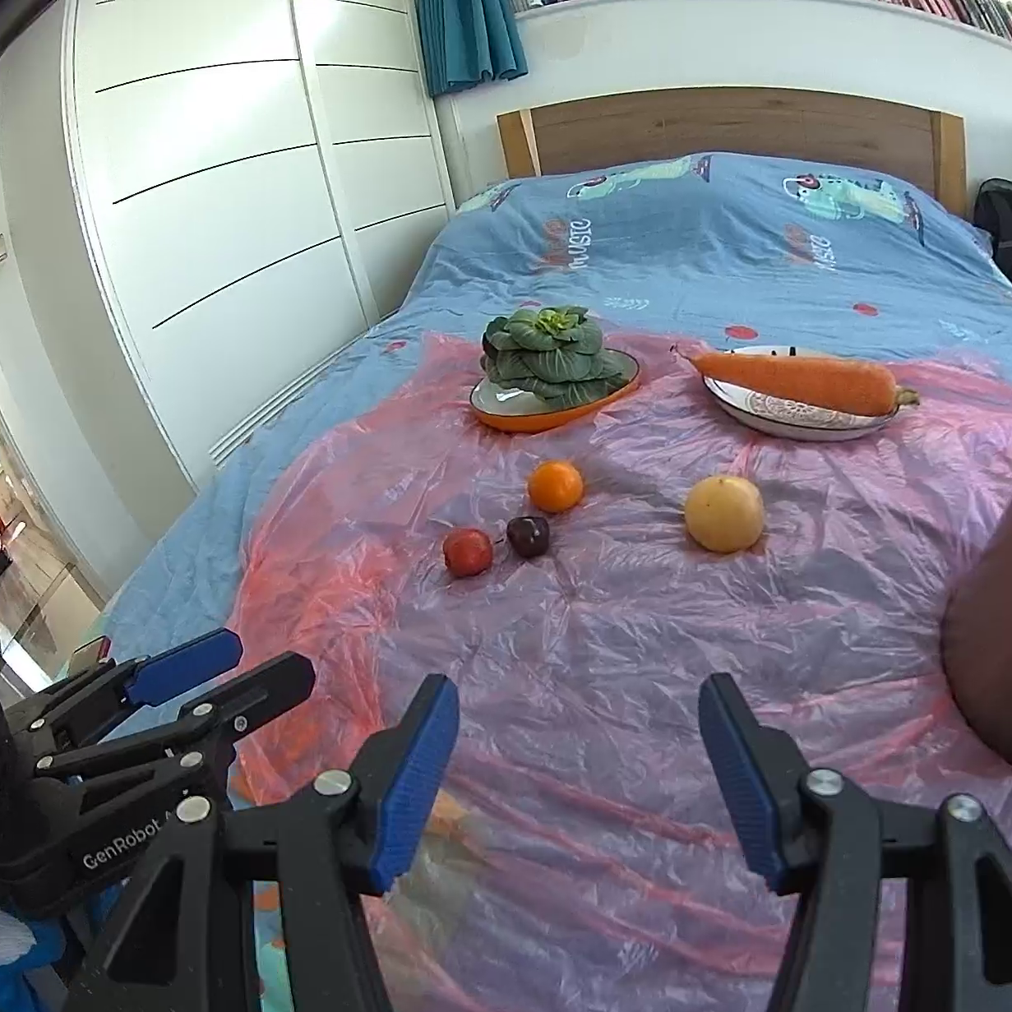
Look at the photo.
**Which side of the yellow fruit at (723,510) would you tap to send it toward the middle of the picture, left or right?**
right

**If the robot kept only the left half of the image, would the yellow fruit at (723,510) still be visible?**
no

